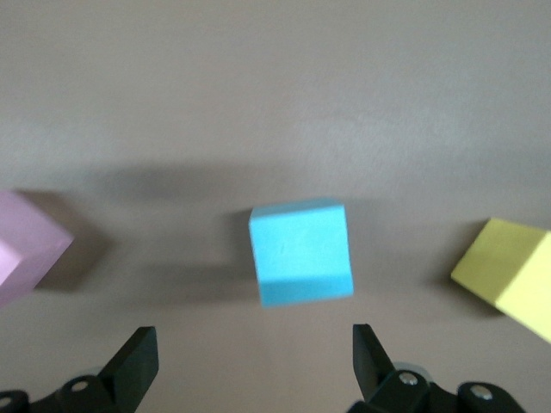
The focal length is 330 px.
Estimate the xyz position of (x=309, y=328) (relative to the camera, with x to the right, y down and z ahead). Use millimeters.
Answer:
(27, 102, 282)

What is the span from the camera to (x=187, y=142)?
26.1cm

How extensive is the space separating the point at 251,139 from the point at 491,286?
0.206 metres

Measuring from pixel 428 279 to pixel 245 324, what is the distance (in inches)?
6.23

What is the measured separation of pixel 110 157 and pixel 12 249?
0.300 feet

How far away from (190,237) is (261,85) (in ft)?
0.436

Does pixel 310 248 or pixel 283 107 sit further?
pixel 283 107

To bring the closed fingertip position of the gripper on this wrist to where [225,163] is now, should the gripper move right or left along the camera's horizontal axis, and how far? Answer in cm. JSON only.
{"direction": "left", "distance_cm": 3.1}

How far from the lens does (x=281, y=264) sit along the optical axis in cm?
21.4

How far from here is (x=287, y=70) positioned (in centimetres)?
25.5

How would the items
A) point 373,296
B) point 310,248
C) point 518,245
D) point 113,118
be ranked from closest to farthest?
point 310,248, point 518,245, point 113,118, point 373,296

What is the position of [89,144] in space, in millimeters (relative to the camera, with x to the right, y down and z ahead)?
(-148, -50, 260)

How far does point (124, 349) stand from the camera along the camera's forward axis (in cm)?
12.5

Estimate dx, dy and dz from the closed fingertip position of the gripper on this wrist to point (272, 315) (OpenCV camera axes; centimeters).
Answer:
(0.7, 3.1, 11.7)

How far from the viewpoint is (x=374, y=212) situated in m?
0.271

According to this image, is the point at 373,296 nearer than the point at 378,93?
No

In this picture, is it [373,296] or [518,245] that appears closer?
[518,245]

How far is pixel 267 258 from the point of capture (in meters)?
0.214

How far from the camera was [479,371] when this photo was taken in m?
0.290

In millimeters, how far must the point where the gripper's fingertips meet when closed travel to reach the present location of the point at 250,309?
119

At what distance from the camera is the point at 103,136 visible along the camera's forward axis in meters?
0.260

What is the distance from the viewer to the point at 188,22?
25.0 cm

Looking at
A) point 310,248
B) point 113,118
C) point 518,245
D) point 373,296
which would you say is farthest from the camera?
point 373,296

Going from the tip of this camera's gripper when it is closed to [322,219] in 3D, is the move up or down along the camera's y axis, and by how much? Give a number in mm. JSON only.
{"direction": "up", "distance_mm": 52}

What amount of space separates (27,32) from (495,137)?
0.371 meters

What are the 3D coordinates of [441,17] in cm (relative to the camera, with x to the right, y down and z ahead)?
(12.5, -14.5, 25.1)

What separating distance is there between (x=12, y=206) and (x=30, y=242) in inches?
1.56
